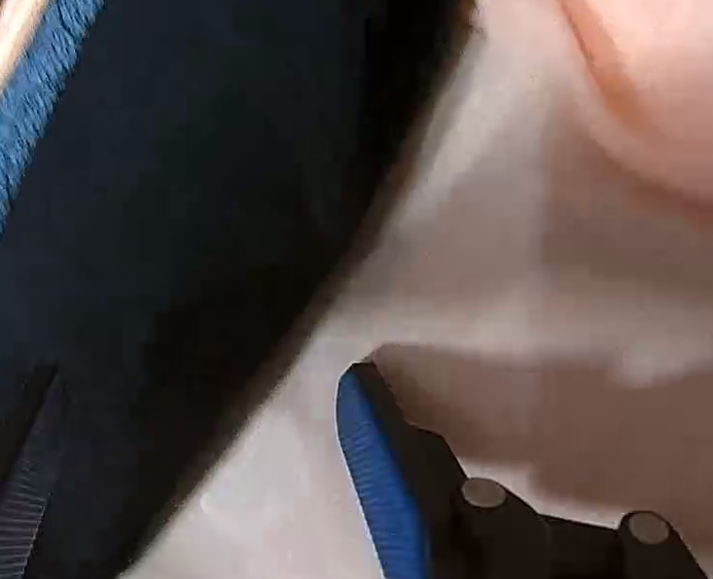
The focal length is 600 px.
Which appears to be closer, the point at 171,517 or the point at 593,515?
the point at 593,515

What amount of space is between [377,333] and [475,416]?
0.031m

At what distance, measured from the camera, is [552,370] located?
121mm

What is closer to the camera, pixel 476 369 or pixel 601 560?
pixel 601 560

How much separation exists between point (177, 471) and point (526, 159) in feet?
0.434

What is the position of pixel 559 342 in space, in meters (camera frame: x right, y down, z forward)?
(0.043, 0.011, 0.120)

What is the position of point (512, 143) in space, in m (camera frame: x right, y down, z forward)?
(0.035, -0.030, 0.126)

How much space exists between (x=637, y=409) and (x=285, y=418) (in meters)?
0.088

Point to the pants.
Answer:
(216, 107)

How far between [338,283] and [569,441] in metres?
0.067

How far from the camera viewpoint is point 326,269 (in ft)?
0.489

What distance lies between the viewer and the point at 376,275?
14.3 centimetres

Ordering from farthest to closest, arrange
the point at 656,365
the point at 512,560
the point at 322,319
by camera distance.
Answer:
the point at 322,319
the point at 656,365
the point at 512,560

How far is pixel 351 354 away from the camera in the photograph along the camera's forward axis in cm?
14.6

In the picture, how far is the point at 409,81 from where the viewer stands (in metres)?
0.135

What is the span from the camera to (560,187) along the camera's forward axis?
0.120 metres

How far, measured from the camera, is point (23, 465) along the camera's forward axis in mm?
84

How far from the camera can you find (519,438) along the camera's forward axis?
0.124 m
